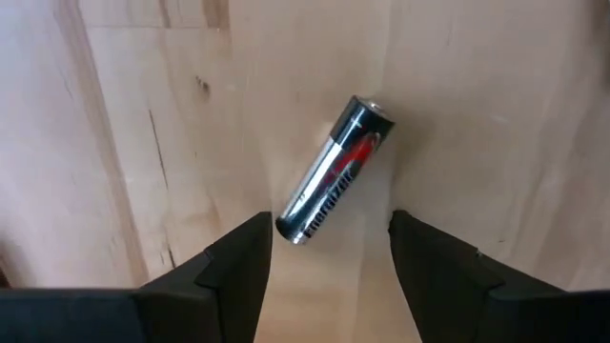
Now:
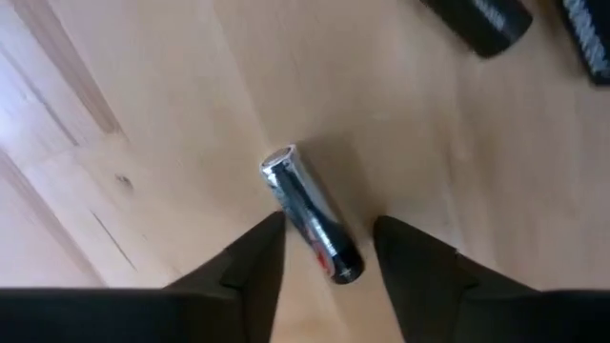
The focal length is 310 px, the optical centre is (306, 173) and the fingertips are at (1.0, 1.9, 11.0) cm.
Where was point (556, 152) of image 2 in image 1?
out of view
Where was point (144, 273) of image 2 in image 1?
[175, 194]
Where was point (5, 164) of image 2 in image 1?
[69, 11]
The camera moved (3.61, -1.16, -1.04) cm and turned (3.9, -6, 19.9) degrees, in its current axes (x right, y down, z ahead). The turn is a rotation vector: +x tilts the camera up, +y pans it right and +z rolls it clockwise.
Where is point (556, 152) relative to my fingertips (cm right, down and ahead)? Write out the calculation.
Same point in image 1: out of view, so can't triangulate
Estimated depth ≈ 9.2 cm
Right of the camera = (x − centre x) × depth ÷ focal length = (556 − 306) × 9.2 ÷ 310 = 7.4 cm
Down from the camera = (y − centre y) × depth ÷ focal length = (152 − 173) × 9.2 ÷ 310 = -0.6 cm
Offset = (right, down, depth) − fingertips = (7.4, -0.6, 9.2) − (1.0, 1.9, 11.0) = (6.4, -2.5, -1.8) cm
Between the fingers? no
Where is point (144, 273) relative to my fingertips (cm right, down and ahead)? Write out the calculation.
Same point in image 1: (175, 194)
Lens distortion: small
Corrected for the turn = (175, 194) rotated by (-3.9, 6, -19.9) degrees = (228, 251)
Disparity in x = 228 − 144 = 84 px
Pixels from centre = 228 − 306 = -78 px
Depth = (focal length × move right − pixels from centre × move ahead) ÷ disparity = (310 × 3.61 − (-78) × (-1.04)) ÷ 84 = (1119.1 − 81.12) ÷ 84 = 1037.98 ÷ 84 = 12.4 cm
Right of the camera ≈ -6.6 cm
Down from the camera ≈ 4.1 cm
Offset = (right, down, depth) − fingertips = (-6.6, 4.1, 12.4) − (1.0, 1.9, 11.0) = (-7.6, 2.2, 1.4) cm
Between the fingers? no
